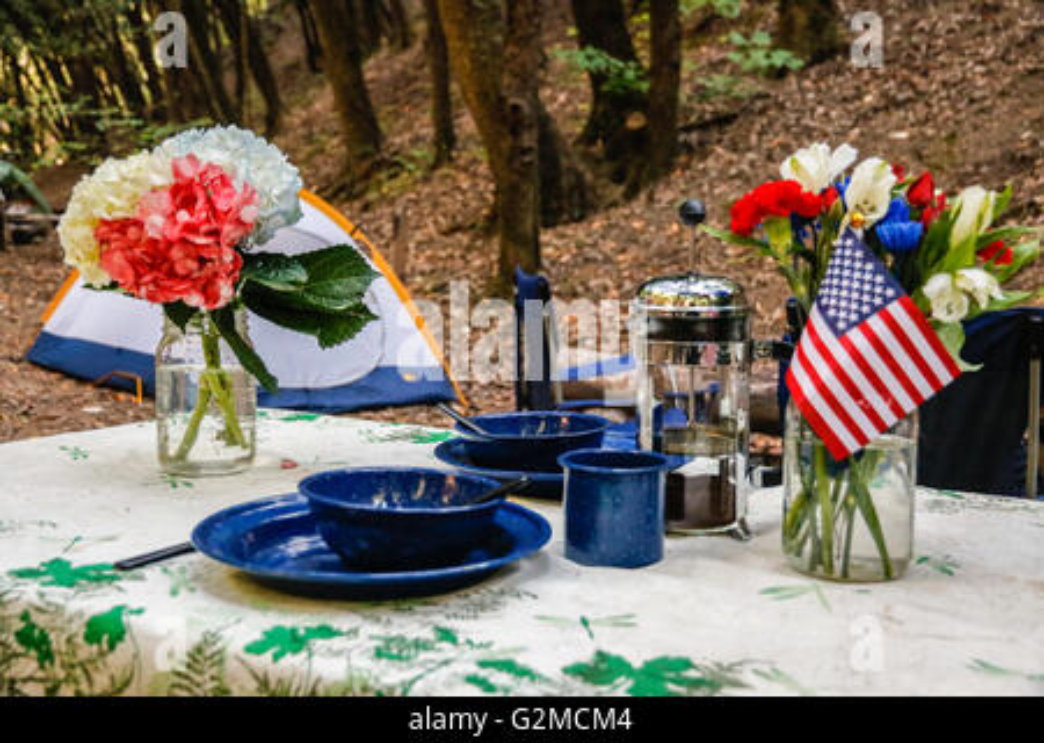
A straight line from the glass jar vase at 850,505 to pixel 499,456 would be 39 centimetres long.
A straight line from the flower bouquet at 209,277 to the mason jar with water at 203,400 would be 18 centimetres long.
A straight line from the french press at 697,391 to the blue enamel bowl at 400,514 would be 33 centimetres long.
A straight line from pixel 330,628 to pixel 620,639 would be 20 centimetres long.
Between the mason jar with water at 203,400 and the blue enamel bowl at 400,514, the more distant from the lens is the mason jar with water.
The distance between the lens and the glass jar vase at 850,505 is 122 centimetres.
From the lens, the french press is about 139 centimetres away.
